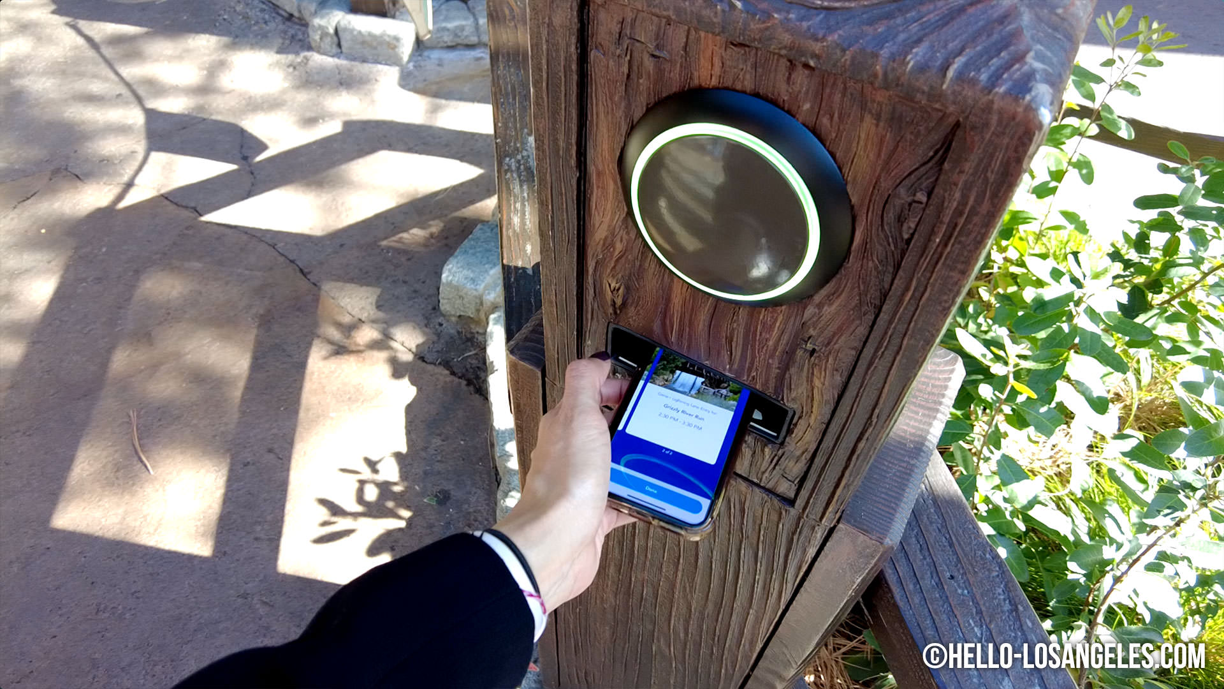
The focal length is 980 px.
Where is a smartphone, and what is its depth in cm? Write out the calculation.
Position in the image: (674, 441)
Opposite edges: (660, 525), (692, 360)
Size in pixels = √((692 − 660)² + (525 − 360)²) = 168 px
Actual size ≈ 13.1 cm
Distance = focal length × actual size / size in pixels = 980 × 13.1 / 168 = 76.4 cm
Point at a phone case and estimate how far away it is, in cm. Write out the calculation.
Position in the image: (716, 493)
Opposite edges: (670, 530), (699, 363)
Size in pixels = √((699 − 670)² + (530 − 363)²) = 169 px
Actual size ≈ 13.2 cm
Distance = focal length × actual size / size in pixels = 980 × 13.2 / 169 = 76.5 cm
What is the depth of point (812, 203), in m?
0.592
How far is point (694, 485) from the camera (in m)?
0.751
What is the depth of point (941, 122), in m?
0.537
